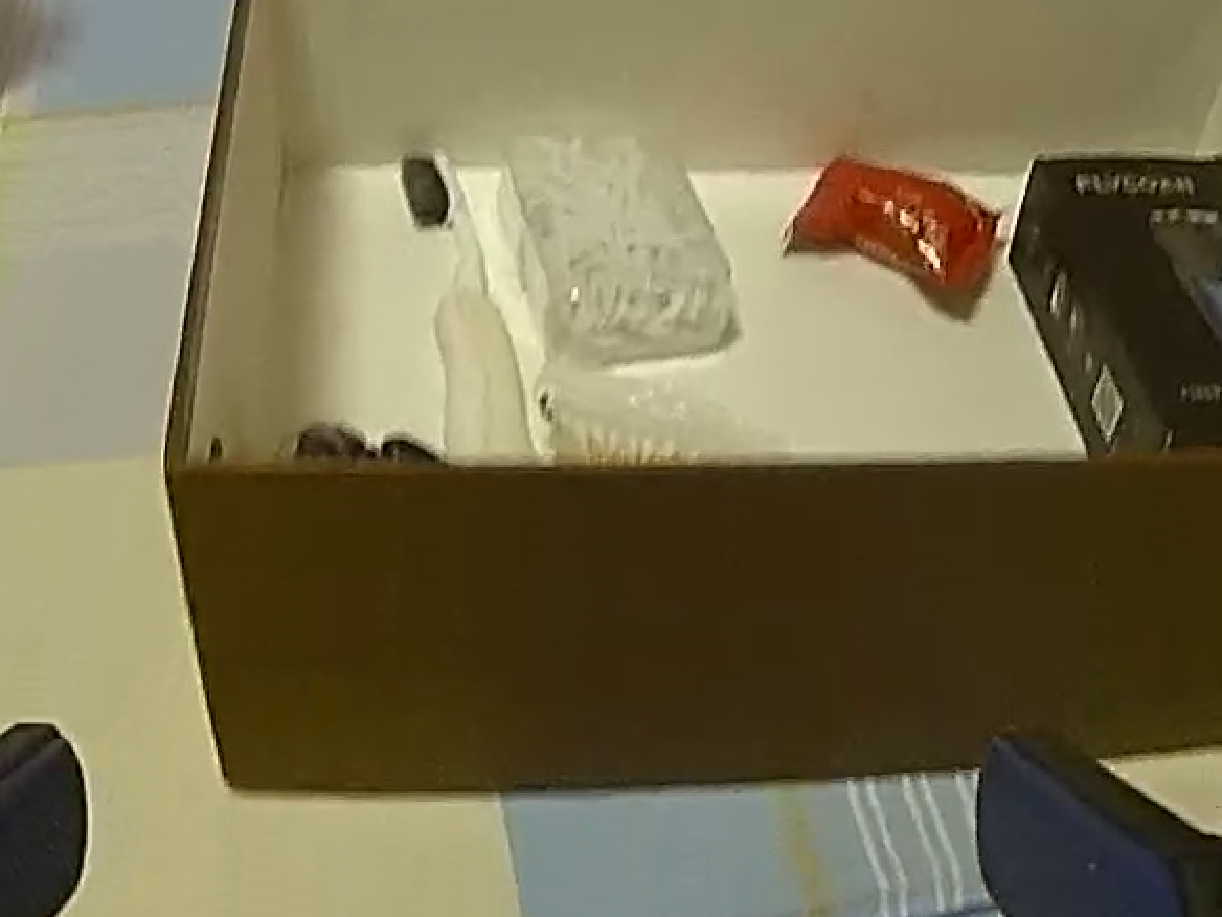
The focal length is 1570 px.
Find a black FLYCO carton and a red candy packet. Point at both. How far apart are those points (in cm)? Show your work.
Black FLYCO carton: pixel (1179, 321), depth ≈ 43.2 cm
Red candy packet: pixel (900, 216), depth ≈ 48.9 cm
Difference across the image ≈ 8.0 cm
Depth difference = 48.9 - 43.2 = 5.7 cm
Distance = sqrt(difference across the image^2 + depth difference^2) = sqrt(8.0^2 + 5.7^2) = 9.8 cm
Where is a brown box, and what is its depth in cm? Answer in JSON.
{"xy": [888, 595], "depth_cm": 31.7}
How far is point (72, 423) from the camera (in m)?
0.44
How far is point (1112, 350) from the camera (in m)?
0.43
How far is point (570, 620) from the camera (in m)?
0.32
